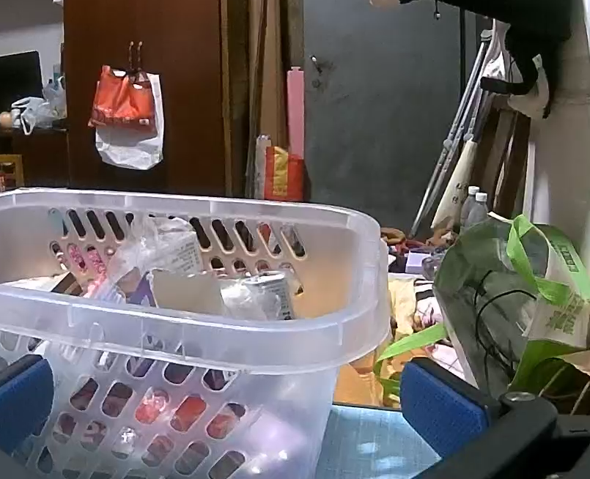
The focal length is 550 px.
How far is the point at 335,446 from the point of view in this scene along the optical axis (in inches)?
12.44

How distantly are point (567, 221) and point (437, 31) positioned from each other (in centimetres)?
160.7

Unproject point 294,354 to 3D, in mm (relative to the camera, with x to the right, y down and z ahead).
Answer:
(0, 40, 186)

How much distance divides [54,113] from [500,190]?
2120mm

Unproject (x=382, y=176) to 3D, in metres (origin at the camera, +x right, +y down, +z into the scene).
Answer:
(0.432, -0.304, 2.644)

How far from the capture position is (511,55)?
43.46 inches

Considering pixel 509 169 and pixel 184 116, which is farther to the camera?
pixel 184 116

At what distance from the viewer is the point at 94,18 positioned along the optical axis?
2.26 m

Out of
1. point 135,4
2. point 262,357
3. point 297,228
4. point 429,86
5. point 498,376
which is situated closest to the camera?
point 262,357

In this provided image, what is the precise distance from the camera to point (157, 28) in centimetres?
224.5

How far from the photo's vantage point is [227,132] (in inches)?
93.02

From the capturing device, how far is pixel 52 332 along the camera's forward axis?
19.5 cm

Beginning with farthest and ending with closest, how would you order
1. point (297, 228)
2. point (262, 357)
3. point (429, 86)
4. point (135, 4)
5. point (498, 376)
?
point (429, 86), point (135, 4), point (498, 376), point (297, 228), point (262, 357)

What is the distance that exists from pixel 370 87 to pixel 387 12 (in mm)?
380

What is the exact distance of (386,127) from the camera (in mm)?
2590

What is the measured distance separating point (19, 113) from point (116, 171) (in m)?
0.66

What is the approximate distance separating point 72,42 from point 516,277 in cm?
223.4

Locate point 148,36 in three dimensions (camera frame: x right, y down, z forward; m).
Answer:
(-0.639, -0.911, 2.260)

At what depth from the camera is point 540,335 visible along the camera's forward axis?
756mm

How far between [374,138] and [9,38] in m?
2.17

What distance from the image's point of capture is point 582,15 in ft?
3.25

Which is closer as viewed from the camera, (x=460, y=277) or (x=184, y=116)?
(x=460, y=277)

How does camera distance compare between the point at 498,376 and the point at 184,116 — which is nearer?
the point at 498,376
